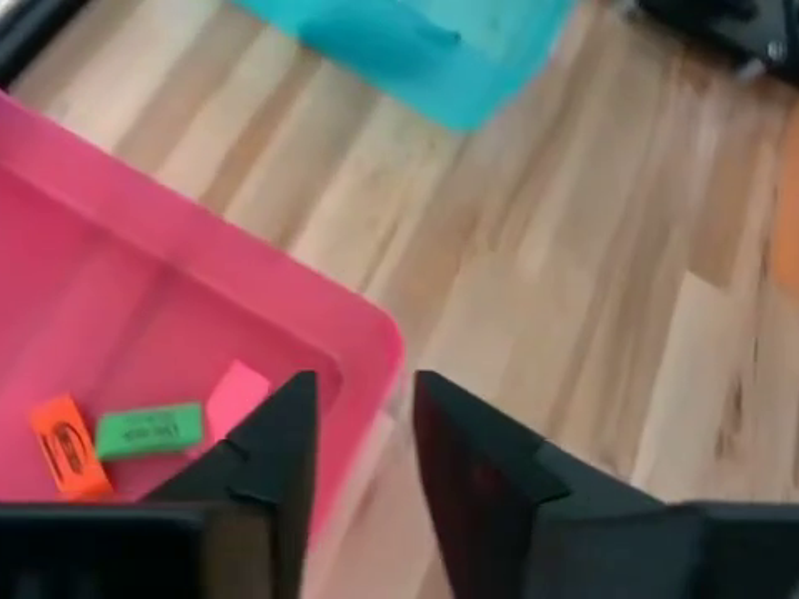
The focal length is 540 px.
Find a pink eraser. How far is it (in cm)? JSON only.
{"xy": [242, 390], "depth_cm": 26.7}
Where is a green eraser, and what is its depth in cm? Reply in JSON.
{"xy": [163, 430], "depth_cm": 25.0}
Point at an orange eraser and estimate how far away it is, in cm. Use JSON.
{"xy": [60, 430], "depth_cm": 24.8}
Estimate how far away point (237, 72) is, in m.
0.34
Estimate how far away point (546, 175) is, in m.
0.35
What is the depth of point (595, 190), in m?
0.35
